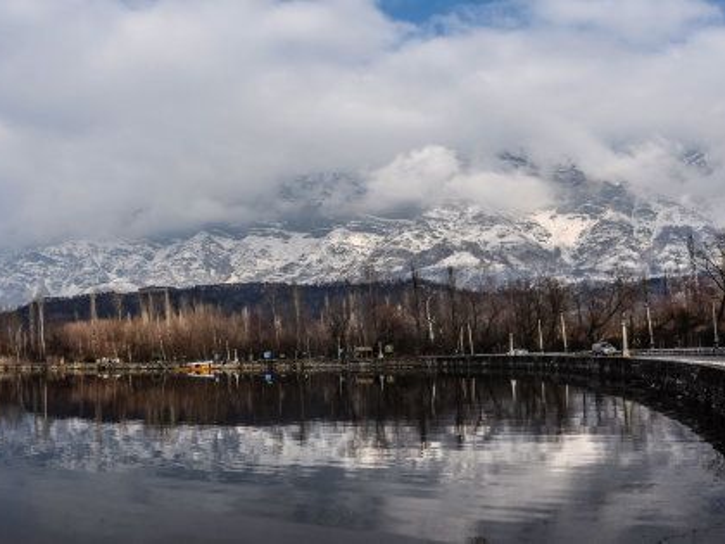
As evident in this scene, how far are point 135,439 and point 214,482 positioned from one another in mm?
15059

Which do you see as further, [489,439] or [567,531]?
[489,439]

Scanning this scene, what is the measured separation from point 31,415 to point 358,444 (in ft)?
96.9

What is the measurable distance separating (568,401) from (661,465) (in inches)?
1172

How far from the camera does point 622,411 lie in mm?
50982

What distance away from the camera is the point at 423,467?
3090cm

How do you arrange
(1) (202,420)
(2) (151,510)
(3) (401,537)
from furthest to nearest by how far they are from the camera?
1. (1) (202,420)
2. (2) (151,510)
3. (3) (401,537)

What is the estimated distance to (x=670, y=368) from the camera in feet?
213

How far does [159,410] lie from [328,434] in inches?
845

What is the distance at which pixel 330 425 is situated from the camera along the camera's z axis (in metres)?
47.3

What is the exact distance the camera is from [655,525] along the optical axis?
21336 millimetres

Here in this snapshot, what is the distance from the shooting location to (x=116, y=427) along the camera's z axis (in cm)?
4980

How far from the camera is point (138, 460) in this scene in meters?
35.2

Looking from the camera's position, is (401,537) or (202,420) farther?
(202,420)

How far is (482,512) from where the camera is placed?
915 inches

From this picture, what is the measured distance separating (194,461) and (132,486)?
200 inches

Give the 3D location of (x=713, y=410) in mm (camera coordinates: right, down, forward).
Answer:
(15943, 6281, 47130)

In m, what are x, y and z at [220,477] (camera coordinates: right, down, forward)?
(-4.27, 6.16, 30.21)

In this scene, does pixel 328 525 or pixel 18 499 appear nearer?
pixel 328 525

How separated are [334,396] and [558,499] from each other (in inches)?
1917

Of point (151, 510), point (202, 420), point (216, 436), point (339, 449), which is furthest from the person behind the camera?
point (202, 420)

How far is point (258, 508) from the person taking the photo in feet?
80.9

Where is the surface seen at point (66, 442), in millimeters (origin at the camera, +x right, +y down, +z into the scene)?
(-12577, 7267, 42419)
